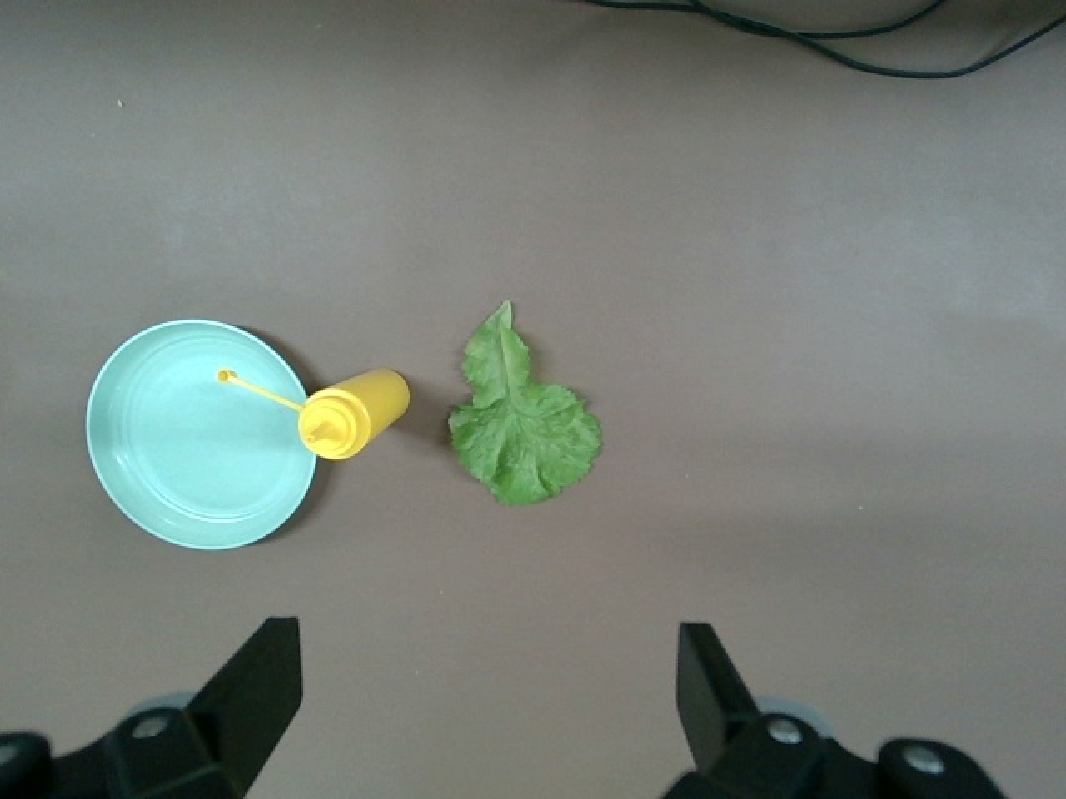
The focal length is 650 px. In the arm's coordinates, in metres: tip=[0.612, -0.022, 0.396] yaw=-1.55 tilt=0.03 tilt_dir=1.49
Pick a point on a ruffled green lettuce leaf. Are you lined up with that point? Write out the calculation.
Ruffled green lettuce leaf: at (525, 425)
Spot straight below the gripper: (533, 421)
Error right in the picture ≈ -0.007 m
Error up in the picture ≈ -0.003 m
Picture right, in the arm's axes = (cos(yaw), sin(yaw)) = (cos(-1.55), sin(-1.55)) = (0.021, -1.000)
Picture up, in the arm's axes = (-sin(yaw), cos(yaw)) = (1.000, 0.021)
Move = error right × picture right + error up × picture up = -0.007 × (0.021, -1.000) + (-0.003) × (1.000, 0.021) = (-0.003, 0.007) m
Target = tip + move = (0.612, -0.022) + (-0.003, 0.007) = (0.609, -0.015) m
Length of the move = √((-0.003)² + 0.007²) = 0.008 m
Lined up (within 0.02 m)? 0.008 < 0.02, so yes
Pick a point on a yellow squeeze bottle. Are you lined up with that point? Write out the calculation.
Yellow squeeze bottle: at (353, 413)
Spot straight below the gripper: (533, 421)
Error right in the picture ≈ -0.111 m
Error up in the picture ≈ 0.025 m
Picture right, in the arm's axes = (cos(yaw), sin(yaw)) = (cos(-1.55), sin(-1.55)) = (0.021, -1.000)
Picture up, in the arm's axes = (-sin(yaw), cos(yaw)) = (1.000, 0.021)
Move = error right × picture right + error up × picture up = -0.111 × (0.021, -1.000) + 0.025 × (1.000, 0.021) = (0.023, 0.112) m
Target = tip + move = (0.612, -0.022) + (0.023, 0.112) = (0.635, 0.090) m
Length of the move = √(0.023² + 0.112²) = 0.114 m
Lined up (within 0.02 m)? 0.114 ≥ 0.02, so no
